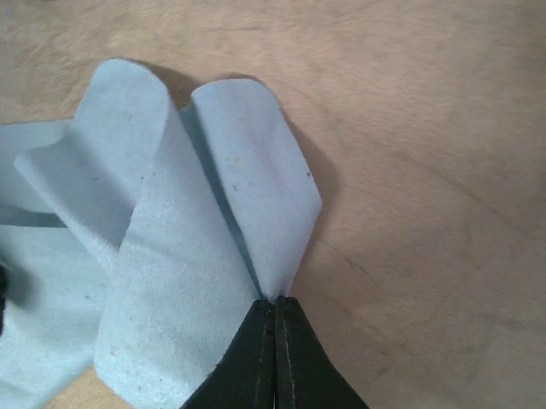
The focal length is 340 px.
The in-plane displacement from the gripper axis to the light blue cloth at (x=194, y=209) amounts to 2 cm left and 3 cm up.
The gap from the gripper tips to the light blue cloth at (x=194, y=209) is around 4 cm.
